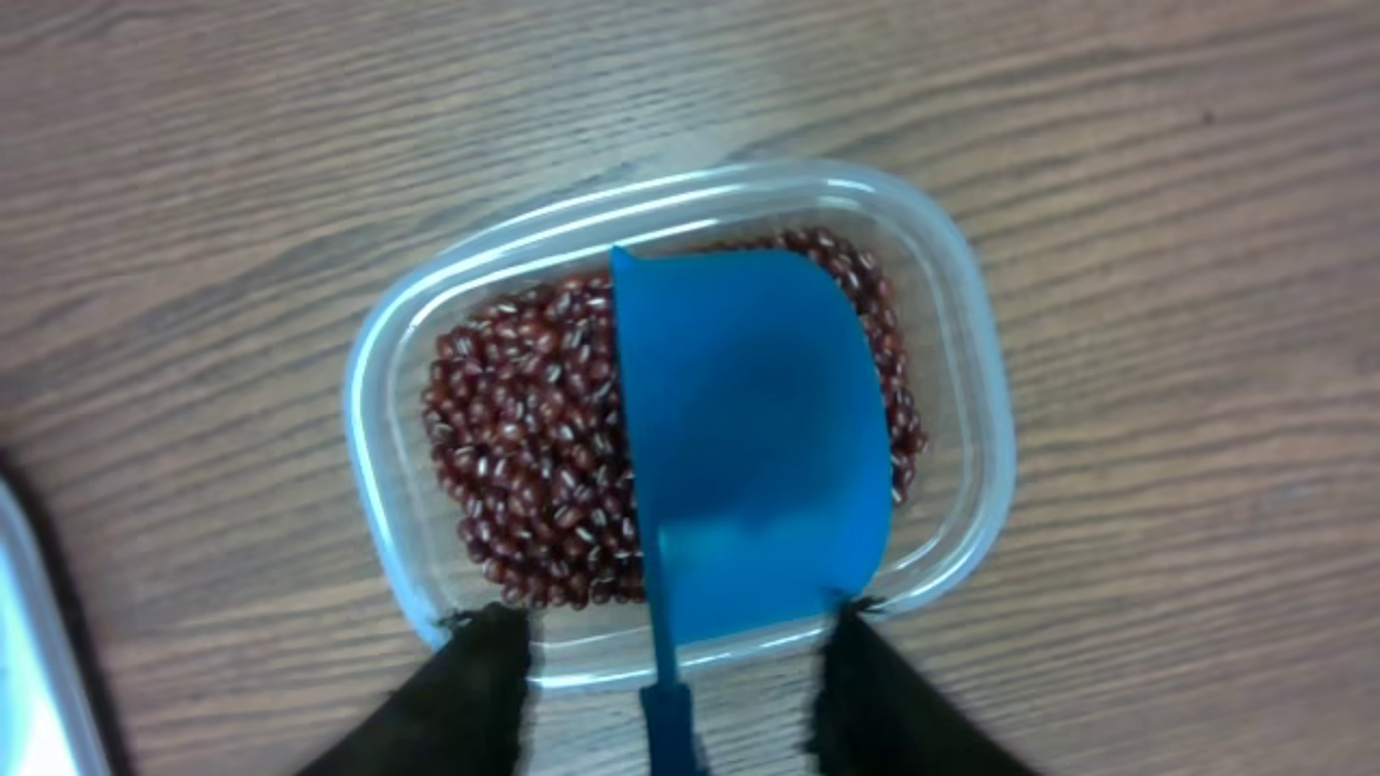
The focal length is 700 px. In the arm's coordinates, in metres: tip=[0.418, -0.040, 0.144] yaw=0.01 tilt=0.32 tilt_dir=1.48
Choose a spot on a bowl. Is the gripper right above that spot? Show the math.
Bowl: pixel (673, 214)
Where the gripper would land: (672, 436)
Error right in the image: about -0.001 m
Error up in the image: about 0.067 m
Image right, in the arm's axes = (cos(yaw), sin(yaw)) = (cos(0.01), sin(0.01)) = (1.000, 0.010)
Image up, in the arm's axes = (-sin(yaw), cos(yaw)) = (-0.010, 1.000)
Move = error right * image right + error up * image up = -0.001 * (1.000, 0.010) + 0.067 * (-0.010, 1.000) = (-0.002, 0.067) m
New position = tip + move = (0.418, -0.040) + (-0.002, 0.067) = (0.416, 0.027) m
Distance to move = sqrt((-0.002)^2 + 0.067^2) = 0.067 m
Lined up (within 0.02 m)? 0.067 >= 0.02, so no
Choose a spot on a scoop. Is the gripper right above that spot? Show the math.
Scoop: pixel (755, 412)
Where the gripper would land: (672, 436)
Error right in the image: about 0.013 m
Error up in the image: about 0.026 m
Image right, in the arm's axes = (cos(yaw), sin(yaw)) = (cos(0.01), sin(0.01)) = (1.000, 0.010)
Image up, in the arm's axes = (-sin(yaw), cos(yaw)) = (-0.010, 1.000)
Move = error right * image right + error up * image up = 0.013 * (1.000, 0.010) + 0.026 * (-0.010, 1.000) = (0.013, 0.026) m
New position = tip + move = (0.418, -0.040) + (0.013, 0.026) = (0.431, -0.014) m
Distance to move = sqrt(0.013^2 + 0.026^2) = 0.029 m
Lined up (within 0.02 m)? 0.029 >= 0.02, so no
